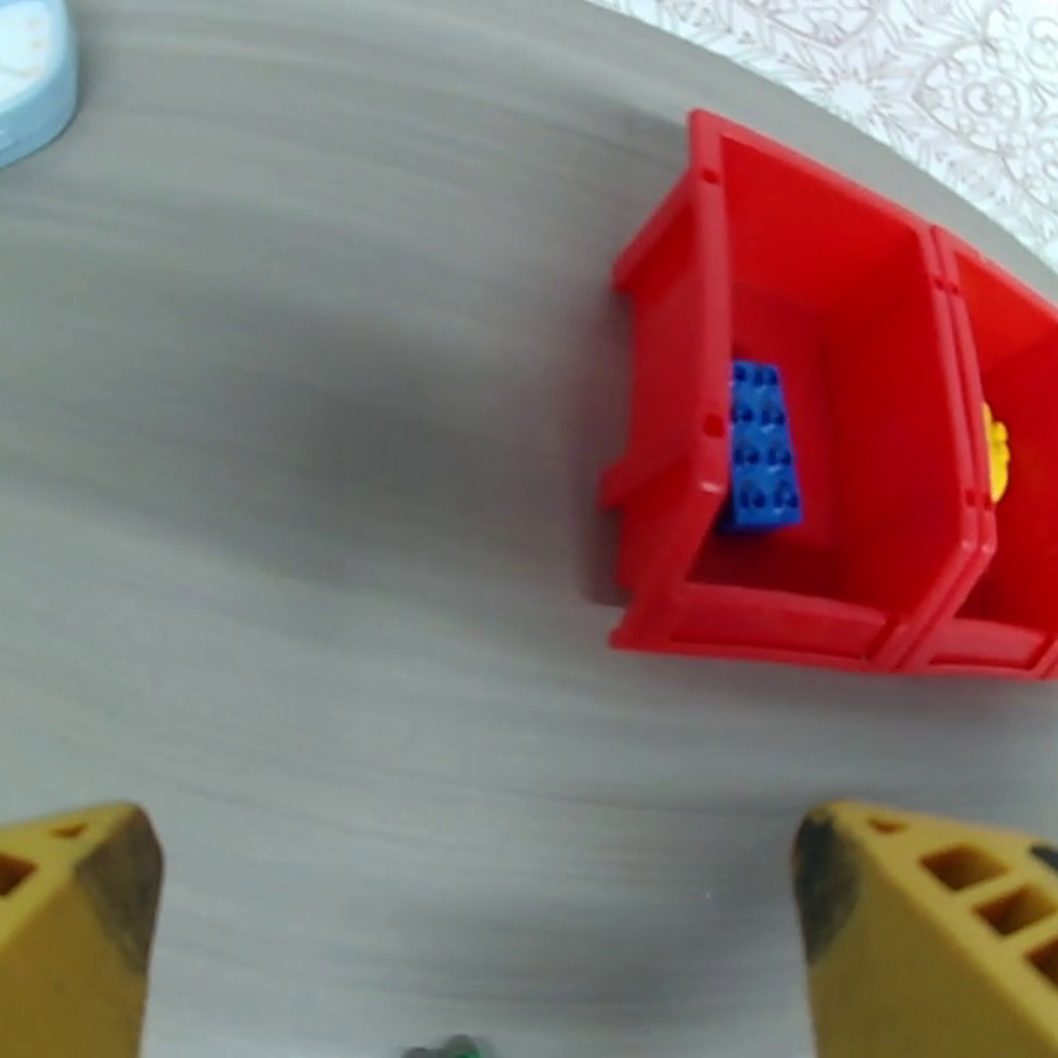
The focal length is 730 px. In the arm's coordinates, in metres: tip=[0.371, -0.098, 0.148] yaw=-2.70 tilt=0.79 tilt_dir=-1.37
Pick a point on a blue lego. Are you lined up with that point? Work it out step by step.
Blue lego: at (764, 502)
Where the gripper would land if lowered vertically: (360, 778)
Gap right in the picture ≈ 0.138 m
Gap up in the picture ≈ 0.093 m
Picture right, in the arm's axes = (cos(yaw), sin(yaw)) = (cos(-2.70), sin(-2.70)) = (-0.904, -0.427)
Picture up, in the arm's axes = (-sin(yaw), cos(yaw)) = (0.427, -0.904)
Move = gap right × picture right + gap up × picture up = 0.138 × (-0.904, -0.427) + 0.093 × (0.427, -0.904) = (-0.085, -0.143) m
New position = tip + move = (0.371, -0.098) + (-0.085, -0.143) = (0.286, -0.241) m
Distance to move = √((-0.085)² + (-0.143)²) = 0.166 m
Lined up (within 0.02 m)? 0.166 ≥ 0.02, so no
